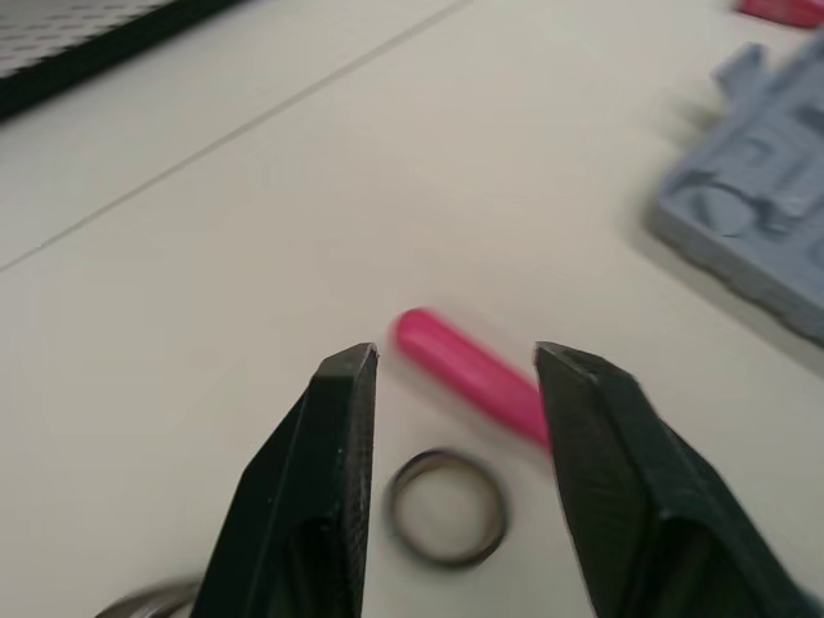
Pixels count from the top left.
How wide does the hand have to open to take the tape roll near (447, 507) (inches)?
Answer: 1.6
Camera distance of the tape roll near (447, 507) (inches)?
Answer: 7.1
